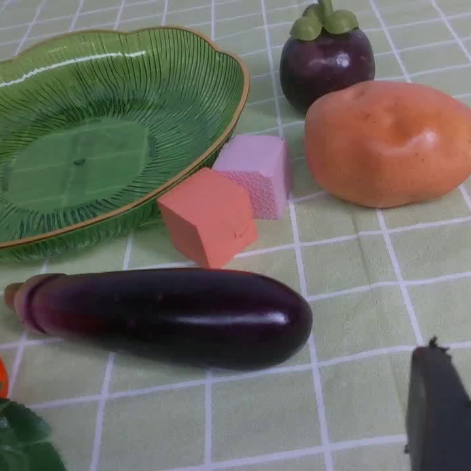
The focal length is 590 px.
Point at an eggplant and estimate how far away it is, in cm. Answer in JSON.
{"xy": [207, 318], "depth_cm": 24.4}
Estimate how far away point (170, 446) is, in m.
0.25
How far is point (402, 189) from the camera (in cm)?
30.4
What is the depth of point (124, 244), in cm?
34.3
